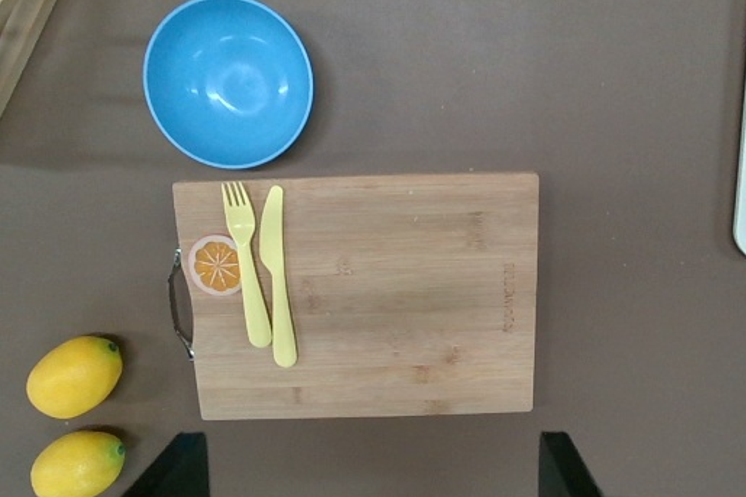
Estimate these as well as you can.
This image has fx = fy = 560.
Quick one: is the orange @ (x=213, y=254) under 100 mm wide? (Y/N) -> Y
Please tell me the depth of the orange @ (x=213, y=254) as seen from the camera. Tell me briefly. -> Its depth is about 510 mm.
